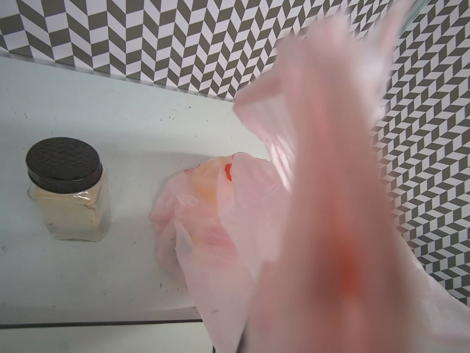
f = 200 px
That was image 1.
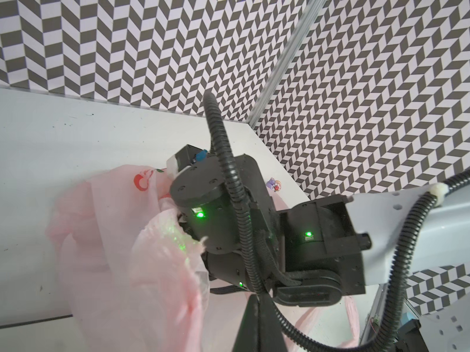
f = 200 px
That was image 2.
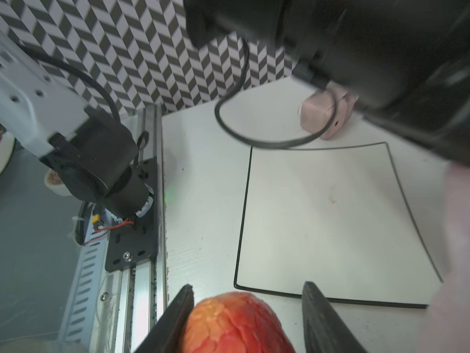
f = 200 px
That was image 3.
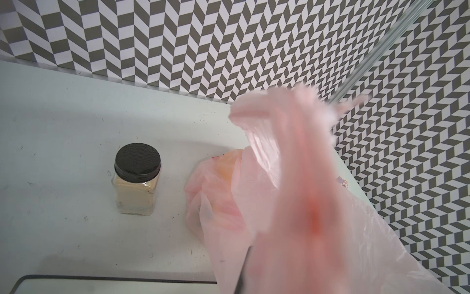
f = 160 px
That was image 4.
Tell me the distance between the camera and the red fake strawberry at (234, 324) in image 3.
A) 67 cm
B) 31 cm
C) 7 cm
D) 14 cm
C
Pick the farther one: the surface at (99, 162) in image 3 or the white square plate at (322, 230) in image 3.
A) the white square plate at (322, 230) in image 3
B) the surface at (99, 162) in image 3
A
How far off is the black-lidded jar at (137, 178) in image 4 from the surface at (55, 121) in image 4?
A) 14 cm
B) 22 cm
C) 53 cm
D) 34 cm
B
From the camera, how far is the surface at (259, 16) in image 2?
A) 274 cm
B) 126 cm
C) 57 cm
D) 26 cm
C
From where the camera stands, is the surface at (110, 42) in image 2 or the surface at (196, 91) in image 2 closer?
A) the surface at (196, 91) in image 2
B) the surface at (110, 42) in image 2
B
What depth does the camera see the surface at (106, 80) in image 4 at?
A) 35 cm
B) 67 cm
A
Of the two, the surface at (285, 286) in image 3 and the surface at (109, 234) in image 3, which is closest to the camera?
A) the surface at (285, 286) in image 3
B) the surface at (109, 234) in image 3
A
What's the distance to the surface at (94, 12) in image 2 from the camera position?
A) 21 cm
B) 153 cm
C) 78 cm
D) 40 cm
D
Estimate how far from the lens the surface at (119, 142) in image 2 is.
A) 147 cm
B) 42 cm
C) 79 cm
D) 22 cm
B
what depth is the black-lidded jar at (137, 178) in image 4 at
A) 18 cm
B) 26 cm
A
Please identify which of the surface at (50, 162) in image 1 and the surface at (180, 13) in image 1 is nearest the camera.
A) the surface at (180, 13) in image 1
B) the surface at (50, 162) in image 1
B
